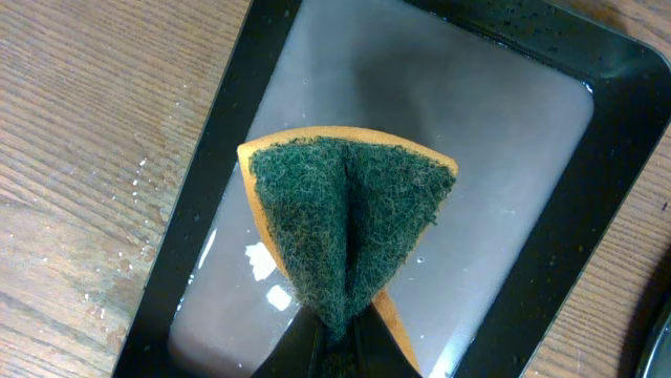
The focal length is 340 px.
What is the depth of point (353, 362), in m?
0.072
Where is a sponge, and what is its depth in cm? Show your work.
Location: (348, 187)
Opposite edges: (313, 311), (354, 129)
Span in pixels = √((354 - 313)² + (311 - 129)²) = 187 px
Physical span ≈ 4.4 cm
Distance from the camera = focal length · physical span / span in pixels = 340 · 4.4 / 187 = 8.0 cm
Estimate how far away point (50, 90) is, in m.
0.196
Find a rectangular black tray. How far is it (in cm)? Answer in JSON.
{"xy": [598, 56], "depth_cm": 15.6}
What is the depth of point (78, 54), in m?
0.193
